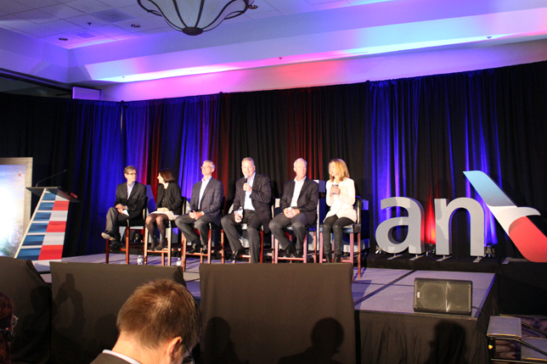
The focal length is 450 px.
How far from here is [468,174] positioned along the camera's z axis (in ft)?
17.6

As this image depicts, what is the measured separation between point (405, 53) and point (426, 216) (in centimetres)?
217

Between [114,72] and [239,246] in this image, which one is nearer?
[239,246]

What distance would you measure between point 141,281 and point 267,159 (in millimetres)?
4144

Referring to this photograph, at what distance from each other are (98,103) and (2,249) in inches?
107

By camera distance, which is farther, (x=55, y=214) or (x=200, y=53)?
(x=200, y=53)

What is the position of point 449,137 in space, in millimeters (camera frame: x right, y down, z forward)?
(2183, -547, 5568)

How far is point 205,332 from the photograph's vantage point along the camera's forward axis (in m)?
2.45

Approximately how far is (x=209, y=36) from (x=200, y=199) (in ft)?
8.06

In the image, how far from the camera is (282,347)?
7.75 feet

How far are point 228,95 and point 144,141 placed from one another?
167 centimetres

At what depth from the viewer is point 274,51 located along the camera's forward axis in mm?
6053

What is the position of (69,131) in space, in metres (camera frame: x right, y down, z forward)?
(-3.29, -0.82, 7.28)

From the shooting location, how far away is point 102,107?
24.5 ft

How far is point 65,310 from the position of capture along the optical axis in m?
2.74

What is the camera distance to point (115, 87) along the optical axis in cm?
776

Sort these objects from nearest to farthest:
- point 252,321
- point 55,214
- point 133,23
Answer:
point 252,321
point 55,214
point 133,23

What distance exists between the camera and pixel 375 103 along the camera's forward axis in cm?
596

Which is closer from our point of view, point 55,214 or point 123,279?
point 123,279

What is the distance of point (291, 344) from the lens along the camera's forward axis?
2.35m

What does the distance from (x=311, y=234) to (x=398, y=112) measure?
1973 mm

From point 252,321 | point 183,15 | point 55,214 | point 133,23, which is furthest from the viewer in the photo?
point 133,23

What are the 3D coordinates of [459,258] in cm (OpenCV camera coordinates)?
(216, 89, 523)
